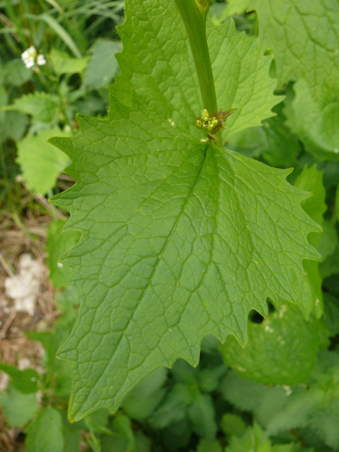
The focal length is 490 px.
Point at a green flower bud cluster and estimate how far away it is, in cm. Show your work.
Location: (212, 120)
Endpoints: (196, 126), (235, 109)
Size in the image = √((235 − 196)² + (126 − 109)²) = 43 px
Physical size ≈ 1.2 cm
Depth = focal length × physical size ÷ size in the image = 490 × 1.2 ÷ 43 = 13.7 cm
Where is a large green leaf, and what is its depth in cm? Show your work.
Location: (167, 247)
Endpoints: (106, 405), (210, 143)
Size in the image = √((210 − 106)² + (405 − 143)²) = 282 px
Physical size ≈ 7.8 cm
Depth = focal length × physical size ÷ size in the image = 490 × 7.8 ÷ 282 = 13.6 cm
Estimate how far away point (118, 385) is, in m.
0.125
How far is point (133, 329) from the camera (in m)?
0.128
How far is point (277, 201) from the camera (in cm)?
14.3
